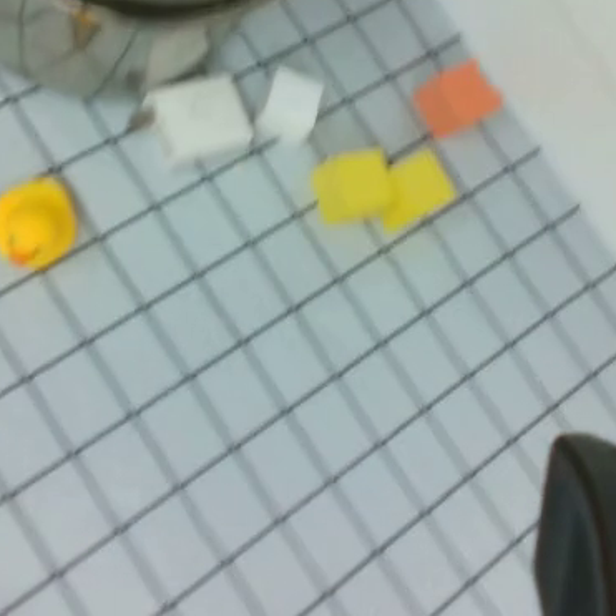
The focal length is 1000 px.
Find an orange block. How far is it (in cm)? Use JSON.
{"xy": [459, 97], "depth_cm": 67.4}
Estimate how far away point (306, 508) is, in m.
0.596
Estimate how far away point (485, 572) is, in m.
0.625
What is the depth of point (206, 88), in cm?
61.9
